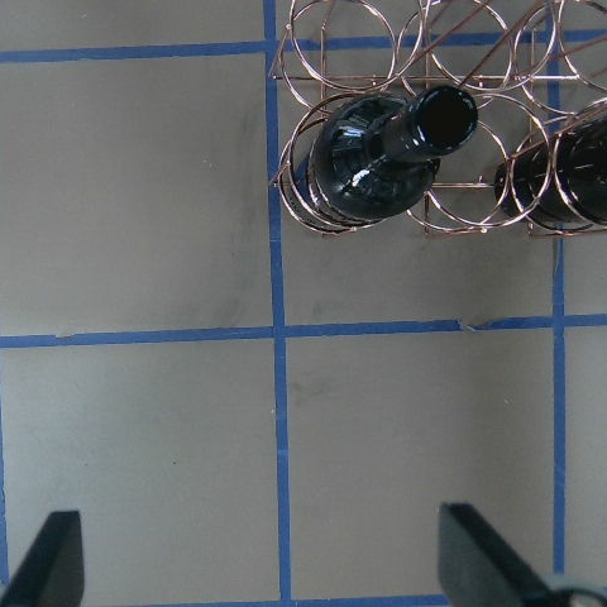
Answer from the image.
Find the offset of the basket at [476, 204] from the fingertip point, expressed in the gripper frame.
A: 20.8 cm to the left, 11.1 cm up, 34.1 cm forward
B: 20.8 cm to the right, 11.1 cm down, 34.1 cm forward
C: 20.8 cm to the left, 11.1 cm down, 34.1 cm forward
D: 20.8 cm to the right, 11.1 cm up, 34.1 cm forward
Answer:
D: 20.8 cm to the right, 11.1 cm up, 34.1 cm forward
